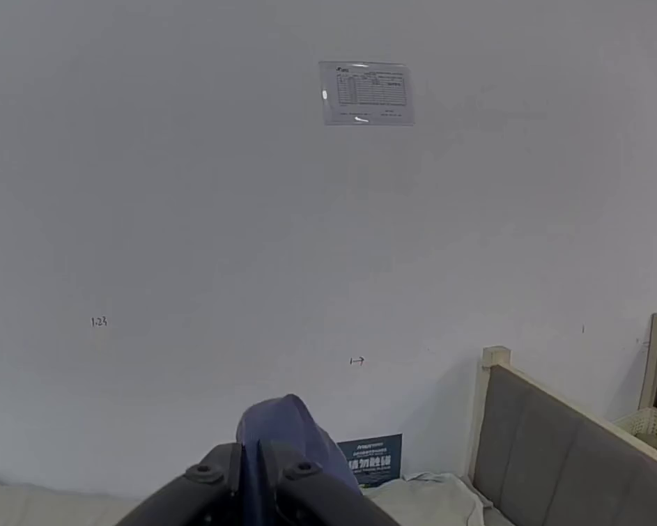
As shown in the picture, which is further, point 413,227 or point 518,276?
point 518,276

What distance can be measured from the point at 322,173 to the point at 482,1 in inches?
28.42

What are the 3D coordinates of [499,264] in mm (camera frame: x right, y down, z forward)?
(450, 2, 987)

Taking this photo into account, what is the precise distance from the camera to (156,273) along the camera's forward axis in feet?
2.716

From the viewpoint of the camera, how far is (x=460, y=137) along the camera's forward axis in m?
0.946

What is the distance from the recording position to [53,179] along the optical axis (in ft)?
2.509

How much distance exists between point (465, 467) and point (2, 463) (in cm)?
130.9

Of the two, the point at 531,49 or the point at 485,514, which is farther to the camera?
the point at 531,49

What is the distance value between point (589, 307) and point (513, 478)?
0.616m

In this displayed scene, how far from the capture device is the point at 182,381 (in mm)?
851

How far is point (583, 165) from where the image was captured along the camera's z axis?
103.1 centimetres

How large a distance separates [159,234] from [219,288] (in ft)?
0.602

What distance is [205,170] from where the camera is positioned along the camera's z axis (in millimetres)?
835

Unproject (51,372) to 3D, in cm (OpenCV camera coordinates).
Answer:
(-67.3, 27.3, 78.4)

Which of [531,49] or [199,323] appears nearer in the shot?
[199,323]

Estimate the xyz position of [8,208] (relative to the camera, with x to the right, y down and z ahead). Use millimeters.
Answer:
(-772, -142, 743)

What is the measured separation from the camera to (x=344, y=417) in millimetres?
932

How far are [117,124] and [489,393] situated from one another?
3.549ft

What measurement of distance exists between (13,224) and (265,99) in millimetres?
687

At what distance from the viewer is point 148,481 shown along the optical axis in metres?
0.839

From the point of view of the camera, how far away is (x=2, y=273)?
0.748 m
